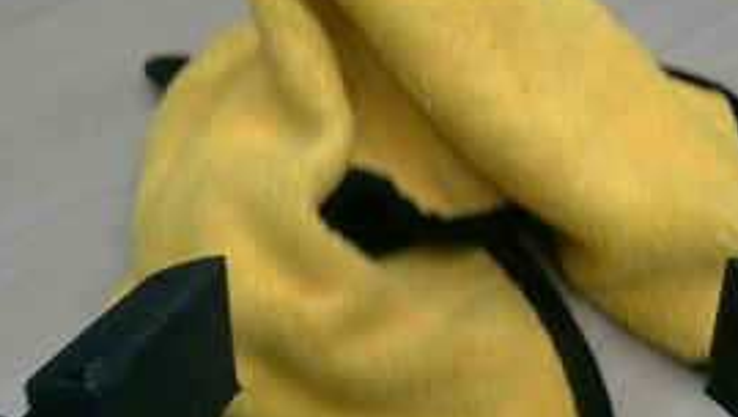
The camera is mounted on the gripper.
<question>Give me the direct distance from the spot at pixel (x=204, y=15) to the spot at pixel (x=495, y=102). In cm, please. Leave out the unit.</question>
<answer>17.5</answer>
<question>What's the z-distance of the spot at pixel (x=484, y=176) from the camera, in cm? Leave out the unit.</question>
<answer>18.3</answer>
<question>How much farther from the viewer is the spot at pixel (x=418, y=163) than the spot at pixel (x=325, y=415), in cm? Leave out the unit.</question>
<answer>3.5</answer>
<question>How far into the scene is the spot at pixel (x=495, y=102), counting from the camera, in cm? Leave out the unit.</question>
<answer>17.0</answer>
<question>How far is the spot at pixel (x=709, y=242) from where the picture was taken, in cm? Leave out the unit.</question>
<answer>16.2</answer>
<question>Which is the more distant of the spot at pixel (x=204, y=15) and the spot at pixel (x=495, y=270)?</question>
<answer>spot at pixel (x=204, y=15)</answer>
